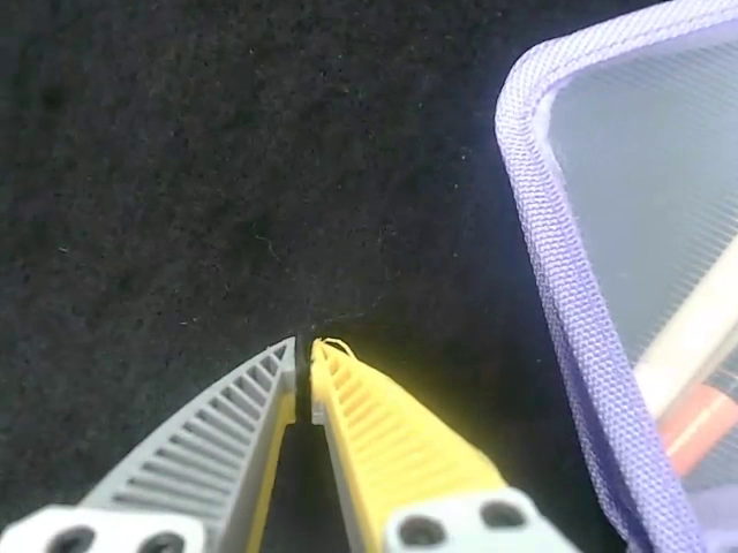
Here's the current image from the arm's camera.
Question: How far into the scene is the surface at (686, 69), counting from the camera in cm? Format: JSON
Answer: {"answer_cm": 13.5}

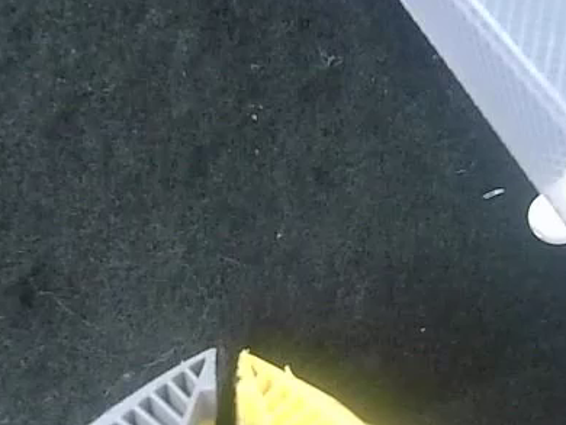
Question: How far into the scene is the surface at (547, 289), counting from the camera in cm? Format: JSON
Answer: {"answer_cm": 13.5}

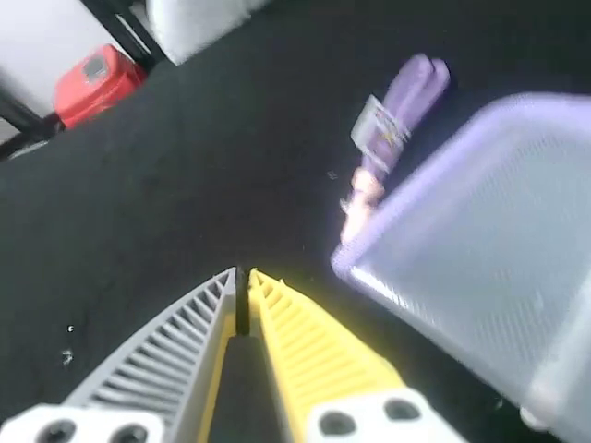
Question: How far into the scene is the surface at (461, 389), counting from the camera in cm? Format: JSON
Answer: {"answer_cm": 16.9}

